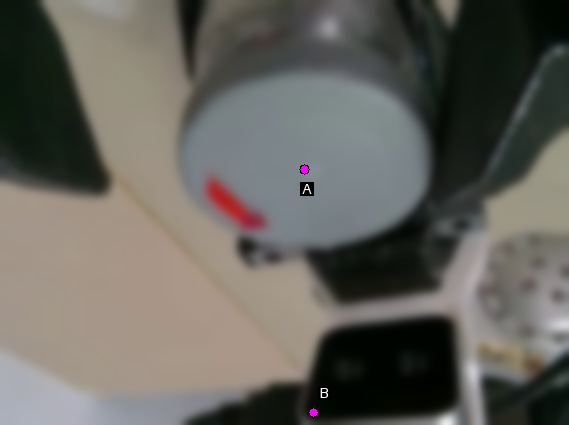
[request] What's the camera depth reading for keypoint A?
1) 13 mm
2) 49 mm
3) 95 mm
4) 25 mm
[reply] 3
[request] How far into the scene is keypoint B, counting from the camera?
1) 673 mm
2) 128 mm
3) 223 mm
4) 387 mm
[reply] 2
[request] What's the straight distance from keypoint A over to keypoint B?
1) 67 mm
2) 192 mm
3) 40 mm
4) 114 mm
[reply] 1
